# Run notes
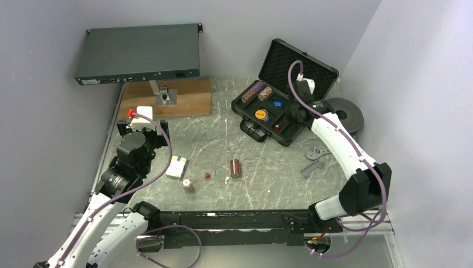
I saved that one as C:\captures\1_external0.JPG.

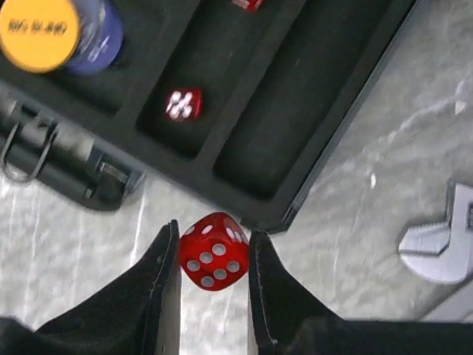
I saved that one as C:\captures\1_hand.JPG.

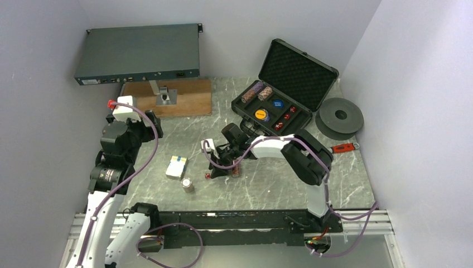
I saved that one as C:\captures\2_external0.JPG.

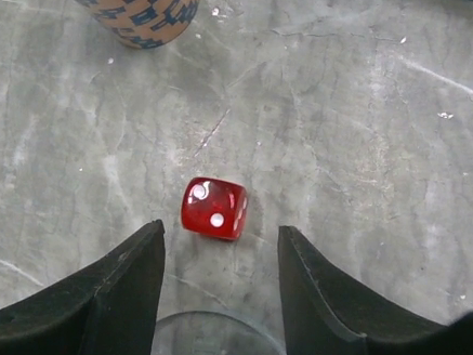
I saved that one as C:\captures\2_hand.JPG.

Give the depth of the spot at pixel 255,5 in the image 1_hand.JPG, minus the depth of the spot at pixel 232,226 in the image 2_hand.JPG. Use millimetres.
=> 124 millimetres.
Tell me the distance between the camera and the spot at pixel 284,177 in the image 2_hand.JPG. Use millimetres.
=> ~161 millimetres.
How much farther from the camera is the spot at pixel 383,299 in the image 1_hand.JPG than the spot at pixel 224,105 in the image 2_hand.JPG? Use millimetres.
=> 164 millimetres.
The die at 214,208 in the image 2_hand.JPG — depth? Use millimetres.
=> ~147 millimetres.
